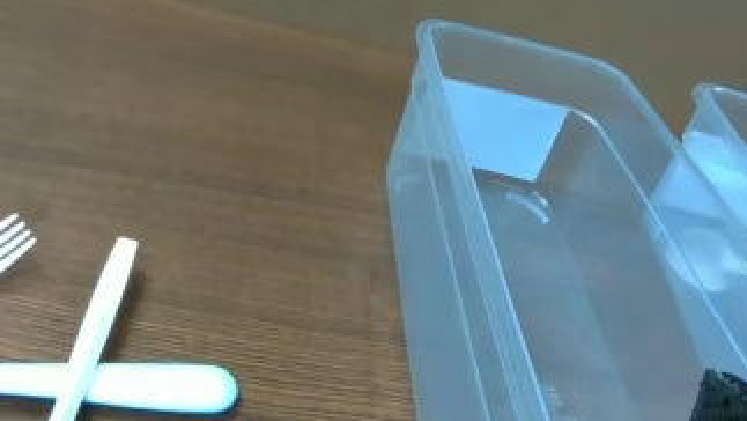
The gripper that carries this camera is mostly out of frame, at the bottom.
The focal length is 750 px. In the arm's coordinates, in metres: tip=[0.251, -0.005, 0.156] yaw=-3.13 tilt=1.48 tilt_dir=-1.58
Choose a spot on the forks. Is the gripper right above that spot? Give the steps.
Forks: pixel (10, 378)
Where the gripper would land: below the picture
Gap right in the picture ≈ -0.078 m
Gap up in the picture ≈ 0.124 m
Picture right, in the arm's axes = (cos(yaw), sin(yaw)) = (cos(-3.13), sin(-3.13)) = (-1.000, -0.012)
Picture up, in the arm's axes = (-sin(yaw), cos(yaw)) = (0.012, -1.000)
Move = gap right * picture right + gap up * picture up = -0.078 * (-1.000, -0.012) + 0.124 * (0.012, -1.000) = (0.079, -0.123) m
Goal = tip + move = (0.251, -0.005) + (0.079, -0.123) = (0.330, -0.128) m
Length of the move = sqrt(0.079^2 + (-0.123)^2) = 0.146 m
Lined up (within 0.02 m)? 0.146 >= 0.02, so no
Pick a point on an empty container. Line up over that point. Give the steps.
Empty container: pixel (408, 188)
Where the gripper would land: below the picture
Gap right in the picture ≈ 0.079 m
Gap up in the picture ≈ 0.270 m
Picture right, in the arm's axes = (cos(yaw), sin(yaw)) = (cos(-3.13), sin(-3.13)) = (-1.000, -0.012)
Picture up, in the arm's axes = (-sin(yaw), cos(yaw)) = (0.012, -1.000)
Move = gap right * picture right + gap up * picture up = 0.079 * (-1.000, -0.012) + 0.270 * (0.012, -1.000) = (-0.076, -0.271) m
Goal = tip + move = (0.251, -0.005) + (-0.076, -0.271) = (0.175, -0.276) m
Length of the move = sqrt((-0.076)^2 + (-0.271)^2) = 0.281 m
Lined up to begin with (within 0.02 m)? 0.281 >= 0.02, so no
